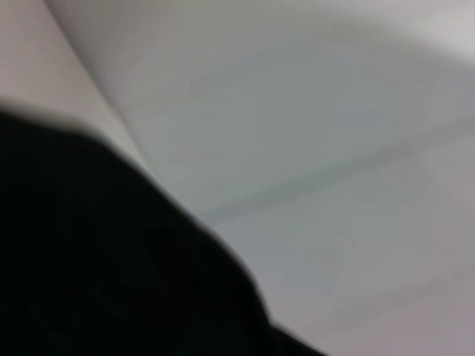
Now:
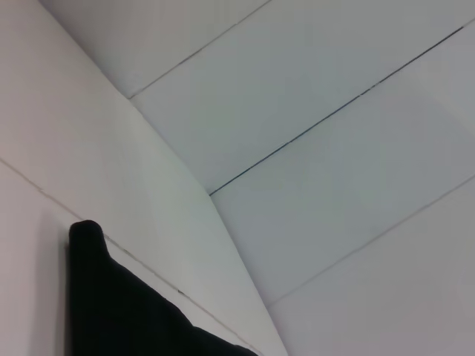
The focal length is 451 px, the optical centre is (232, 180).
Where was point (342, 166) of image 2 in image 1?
[332, 227]
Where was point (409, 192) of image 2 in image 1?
[398, 274]
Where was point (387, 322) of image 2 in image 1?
out of view
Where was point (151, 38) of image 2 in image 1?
[152, 47]
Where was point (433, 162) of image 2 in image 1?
[431, 246]
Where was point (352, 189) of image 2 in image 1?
[337, 255]
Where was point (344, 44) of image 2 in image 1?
[361, 98]
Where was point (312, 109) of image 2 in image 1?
[313, 157]
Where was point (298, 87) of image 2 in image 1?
[303, 132]
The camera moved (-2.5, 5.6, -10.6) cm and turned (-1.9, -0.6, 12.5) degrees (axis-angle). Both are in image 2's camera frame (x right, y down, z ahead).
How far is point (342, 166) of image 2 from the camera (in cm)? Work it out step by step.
Match in image 1: (332, 227)
Lens distortion: small
Without the rotation = (332, 227) rotated by (1.9, 0.6, -12.5) degrees = (343, 189)
Disparity in y = 189 - 166 = 23 px
Pixels from centre = 189 - 180 = 9 px
Depth = (focal length × move down - pixels from centre × move ahead) / disparity = (451 × 5.6 - 9 × (-10.6)) / 23 = (2525.6 - (-95.4)) / 23 = 2621 / 23 = 114.0 cm
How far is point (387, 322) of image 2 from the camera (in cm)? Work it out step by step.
Match in image 1: out of view, so can't triangulate
Depth by eye ≈ 89.8 cm
